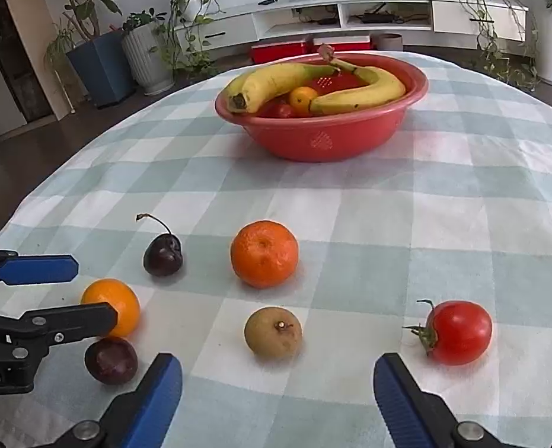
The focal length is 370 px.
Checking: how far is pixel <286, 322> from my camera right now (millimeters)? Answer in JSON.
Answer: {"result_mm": 171}
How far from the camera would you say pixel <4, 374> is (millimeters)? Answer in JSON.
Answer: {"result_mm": 112}
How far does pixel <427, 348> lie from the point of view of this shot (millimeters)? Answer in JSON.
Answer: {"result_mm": 155}
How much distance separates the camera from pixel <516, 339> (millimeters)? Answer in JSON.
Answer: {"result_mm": 155}
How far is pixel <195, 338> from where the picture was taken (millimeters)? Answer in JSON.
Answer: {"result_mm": 199}
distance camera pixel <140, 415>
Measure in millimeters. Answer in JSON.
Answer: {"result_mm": 73}
